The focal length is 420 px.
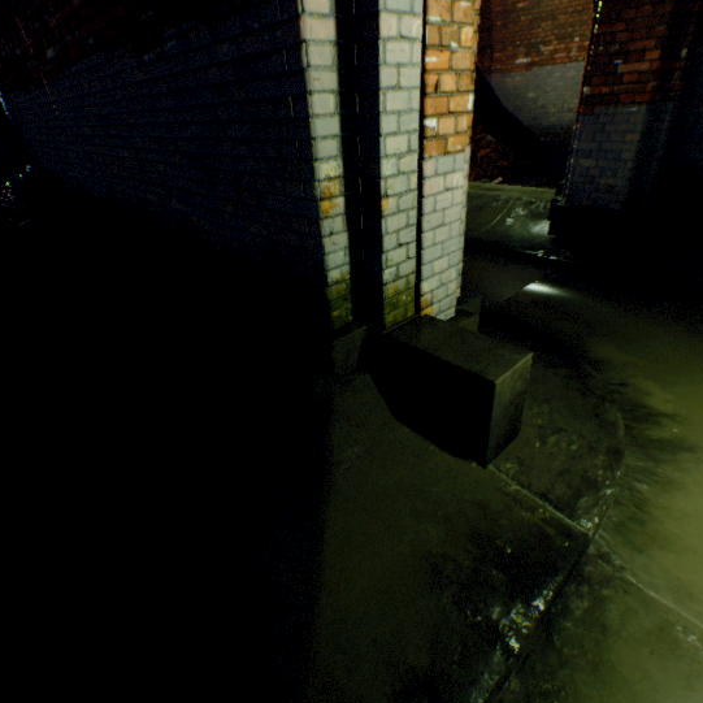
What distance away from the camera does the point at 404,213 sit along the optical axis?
215 cm

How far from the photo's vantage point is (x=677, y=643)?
1.62 m

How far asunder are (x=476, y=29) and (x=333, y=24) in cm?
95

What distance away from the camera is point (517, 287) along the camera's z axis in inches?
176

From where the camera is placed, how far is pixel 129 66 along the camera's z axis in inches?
119

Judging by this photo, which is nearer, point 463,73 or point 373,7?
point 373,7

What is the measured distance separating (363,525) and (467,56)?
2301mm

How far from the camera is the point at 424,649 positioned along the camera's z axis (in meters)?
1.54

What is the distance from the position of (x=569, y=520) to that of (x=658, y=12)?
490 cm

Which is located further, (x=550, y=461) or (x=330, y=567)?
(x=550, y=461)

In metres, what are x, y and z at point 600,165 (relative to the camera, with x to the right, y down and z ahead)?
(2.92, -2.17, 4.73)

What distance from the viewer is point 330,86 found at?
183 cm

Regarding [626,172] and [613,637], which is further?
[626,172]

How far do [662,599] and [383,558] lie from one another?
3.79 ft

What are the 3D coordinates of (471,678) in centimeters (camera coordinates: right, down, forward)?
(41, 111, 147)

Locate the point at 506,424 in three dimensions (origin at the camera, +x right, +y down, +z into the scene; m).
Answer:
(0.81, 0.37, 2.17)

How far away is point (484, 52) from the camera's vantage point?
10.3m

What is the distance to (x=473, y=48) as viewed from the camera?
2.22 metres

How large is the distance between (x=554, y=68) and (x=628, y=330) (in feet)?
29.6

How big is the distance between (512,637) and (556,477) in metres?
0.84

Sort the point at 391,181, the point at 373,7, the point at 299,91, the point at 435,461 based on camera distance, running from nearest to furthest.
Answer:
the point at 373,7, the point at 299,91, the point at 391,181, the point at 435,461

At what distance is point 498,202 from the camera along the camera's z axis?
6.23 metres

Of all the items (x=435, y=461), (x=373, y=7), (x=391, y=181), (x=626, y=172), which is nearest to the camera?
(x=373, y=7)
